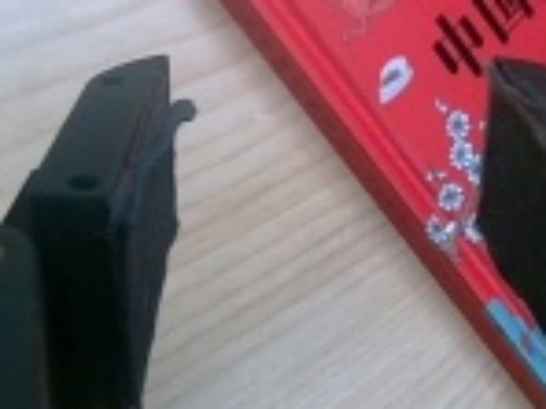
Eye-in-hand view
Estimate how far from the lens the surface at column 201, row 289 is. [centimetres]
17.4 centimetres
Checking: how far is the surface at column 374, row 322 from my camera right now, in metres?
0.193 metres
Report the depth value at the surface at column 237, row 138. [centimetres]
17.9 centimetres
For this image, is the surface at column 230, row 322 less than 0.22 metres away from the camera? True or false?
True
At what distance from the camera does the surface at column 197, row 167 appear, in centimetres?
17.4 centimetres
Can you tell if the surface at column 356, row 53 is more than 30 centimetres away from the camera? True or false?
False
